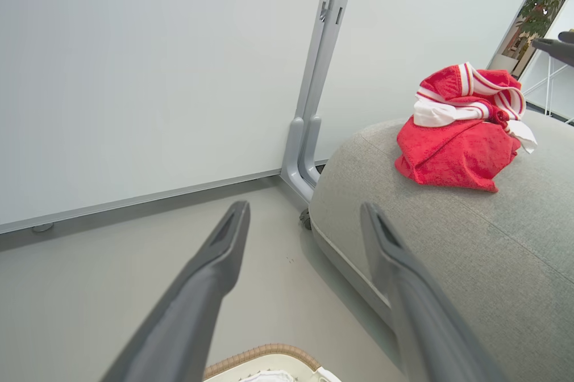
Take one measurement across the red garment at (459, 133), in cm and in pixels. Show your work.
Real span ≈ 17.4 cm
Edge pixels: (454, 186), (467, 64)
Span in pixels = sqrt((467 - 454)^2 + (186 - 64)^2) = 123 px
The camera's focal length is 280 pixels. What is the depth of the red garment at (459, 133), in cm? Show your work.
Distance from the camera = focal length * real span / span in pixels = 280 * 17.4 / 123 = 39.6 cm
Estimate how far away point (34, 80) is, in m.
0.383
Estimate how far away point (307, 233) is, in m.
0.732
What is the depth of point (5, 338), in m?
0.394
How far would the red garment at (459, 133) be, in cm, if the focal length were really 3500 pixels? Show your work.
Distance from the camera = focal length * real span / span in pixels = 3500 * 17.4 / 123 = 495.1 cm
